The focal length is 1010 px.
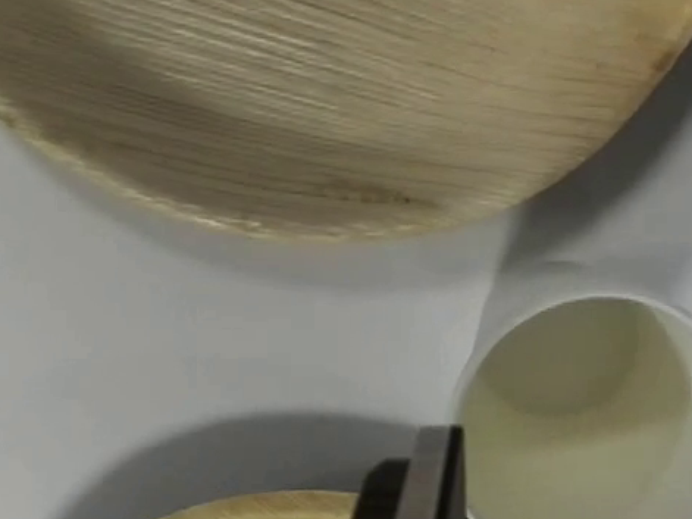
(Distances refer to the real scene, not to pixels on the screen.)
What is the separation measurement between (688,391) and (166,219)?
0.593 ft

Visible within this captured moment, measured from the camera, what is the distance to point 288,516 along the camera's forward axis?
13.37 inches

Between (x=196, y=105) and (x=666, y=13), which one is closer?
(x=666, y=13)

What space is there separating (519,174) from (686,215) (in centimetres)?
6.6

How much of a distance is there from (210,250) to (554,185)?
0.113m

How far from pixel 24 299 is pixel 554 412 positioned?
177 mm

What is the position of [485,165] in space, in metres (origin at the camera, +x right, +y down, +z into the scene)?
(0.043, -0.029, 0.306)

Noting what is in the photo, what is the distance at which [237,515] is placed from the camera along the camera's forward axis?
33.9 cm

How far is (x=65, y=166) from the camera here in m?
0.336

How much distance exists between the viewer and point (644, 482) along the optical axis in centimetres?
33.1

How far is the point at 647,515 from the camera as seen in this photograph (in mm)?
323

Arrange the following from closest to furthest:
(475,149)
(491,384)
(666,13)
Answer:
1. (666,13)
2. (475,149)
3. (491,384)

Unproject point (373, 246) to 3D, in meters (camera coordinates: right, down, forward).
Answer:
(0.010, -0.004, 0.334)

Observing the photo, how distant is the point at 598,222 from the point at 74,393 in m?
0.182

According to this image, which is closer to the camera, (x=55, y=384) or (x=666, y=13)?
(x=666, y=13)

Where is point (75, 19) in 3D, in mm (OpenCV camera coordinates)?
(-76, -69, 321)

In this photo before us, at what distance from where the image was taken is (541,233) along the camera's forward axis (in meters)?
0.328

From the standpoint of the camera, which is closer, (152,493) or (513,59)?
(513,59)

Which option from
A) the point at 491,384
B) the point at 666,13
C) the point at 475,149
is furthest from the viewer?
the point at 491,384

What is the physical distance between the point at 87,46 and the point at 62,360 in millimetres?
102

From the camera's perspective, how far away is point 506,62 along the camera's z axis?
31.3 centimetres

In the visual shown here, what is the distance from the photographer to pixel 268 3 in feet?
1.045

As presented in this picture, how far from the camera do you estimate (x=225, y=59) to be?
0.323 metres
